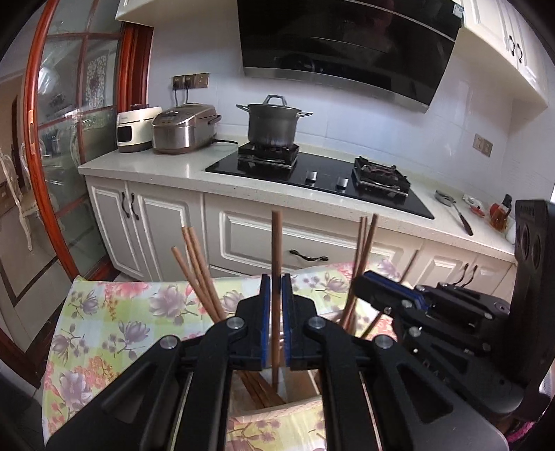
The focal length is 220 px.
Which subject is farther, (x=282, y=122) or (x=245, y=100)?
(x=245, y=100)

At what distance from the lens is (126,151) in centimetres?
87.2

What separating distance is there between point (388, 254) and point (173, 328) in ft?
2.100

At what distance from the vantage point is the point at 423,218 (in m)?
0.589

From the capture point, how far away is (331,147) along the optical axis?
105.1 cm

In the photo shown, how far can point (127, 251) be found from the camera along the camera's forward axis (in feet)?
3.107

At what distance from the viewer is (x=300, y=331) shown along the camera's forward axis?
0.076 metres

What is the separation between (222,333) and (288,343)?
25 millimetres

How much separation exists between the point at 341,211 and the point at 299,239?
0.171m

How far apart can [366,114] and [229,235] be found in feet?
2.863

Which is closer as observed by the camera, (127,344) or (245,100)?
(127,344)

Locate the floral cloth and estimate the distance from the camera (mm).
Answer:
(102,312), 286 mm

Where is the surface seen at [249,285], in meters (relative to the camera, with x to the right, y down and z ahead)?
(-0.056, 0.119, 0.419)

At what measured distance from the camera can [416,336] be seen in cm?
8.1

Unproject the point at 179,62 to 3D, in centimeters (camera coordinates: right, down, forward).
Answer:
(-58.1, -97.4, 91.6)

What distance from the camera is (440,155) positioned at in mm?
910

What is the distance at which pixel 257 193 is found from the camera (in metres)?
0.606

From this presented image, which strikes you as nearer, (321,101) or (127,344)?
(127,344)

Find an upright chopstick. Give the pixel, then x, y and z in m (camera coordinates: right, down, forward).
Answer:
(276, 278), at (-0.001, 0.031, 0.124)
